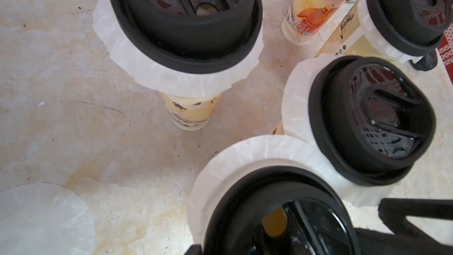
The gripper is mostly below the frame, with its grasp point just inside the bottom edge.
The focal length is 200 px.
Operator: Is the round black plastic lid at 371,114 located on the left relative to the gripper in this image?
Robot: no
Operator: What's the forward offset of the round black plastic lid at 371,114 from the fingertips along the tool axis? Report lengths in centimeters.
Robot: 5.2
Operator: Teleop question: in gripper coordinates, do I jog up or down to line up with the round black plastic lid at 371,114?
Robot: up
